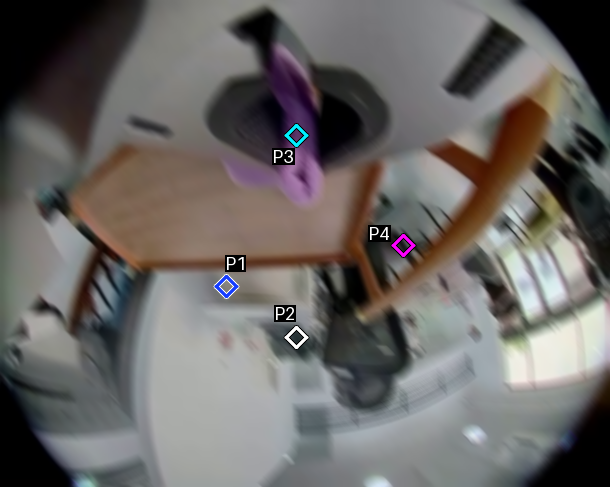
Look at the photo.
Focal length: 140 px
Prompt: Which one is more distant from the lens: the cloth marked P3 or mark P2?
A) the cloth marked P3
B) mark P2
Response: B) mark P2

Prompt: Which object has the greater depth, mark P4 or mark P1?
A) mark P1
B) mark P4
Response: B) mark P4

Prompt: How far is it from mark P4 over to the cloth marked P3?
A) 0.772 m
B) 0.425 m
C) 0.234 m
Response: A) 0.772 m

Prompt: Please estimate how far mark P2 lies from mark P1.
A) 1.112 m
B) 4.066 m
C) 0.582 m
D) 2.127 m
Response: C) 0.582 m

